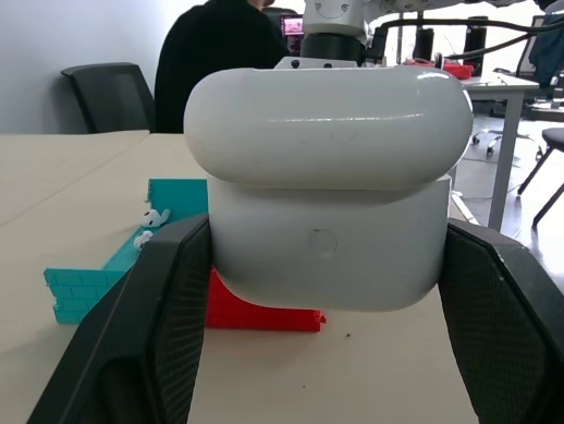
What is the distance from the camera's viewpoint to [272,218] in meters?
0.086

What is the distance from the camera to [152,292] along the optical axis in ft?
0.221

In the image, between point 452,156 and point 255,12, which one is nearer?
point 452,156

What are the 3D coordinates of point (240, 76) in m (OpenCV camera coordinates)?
(-0.008, -0.026, 0.082)

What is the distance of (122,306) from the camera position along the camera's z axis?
2.57 inches

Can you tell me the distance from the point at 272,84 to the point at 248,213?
0.084 feet

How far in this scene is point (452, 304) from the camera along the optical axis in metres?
0.088

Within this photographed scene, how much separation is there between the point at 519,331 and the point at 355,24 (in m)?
0.283

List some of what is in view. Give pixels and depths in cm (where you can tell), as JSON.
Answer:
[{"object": "case", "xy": [329, 201], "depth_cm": 8.4}, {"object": "seated person", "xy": [219, 47]}]

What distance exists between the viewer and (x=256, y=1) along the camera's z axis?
3.177 ft

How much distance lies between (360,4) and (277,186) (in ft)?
0.854

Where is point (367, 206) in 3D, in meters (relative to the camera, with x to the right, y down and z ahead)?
(0.016, -0.001, 0.083)

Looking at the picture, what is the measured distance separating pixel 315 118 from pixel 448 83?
0.025 metres

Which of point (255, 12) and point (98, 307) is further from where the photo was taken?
point (255, 12)

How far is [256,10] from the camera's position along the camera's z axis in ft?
3.127

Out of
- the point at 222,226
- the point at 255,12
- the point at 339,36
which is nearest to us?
the point at 222,226

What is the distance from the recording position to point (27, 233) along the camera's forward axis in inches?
16.64

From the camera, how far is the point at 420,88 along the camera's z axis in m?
0.075
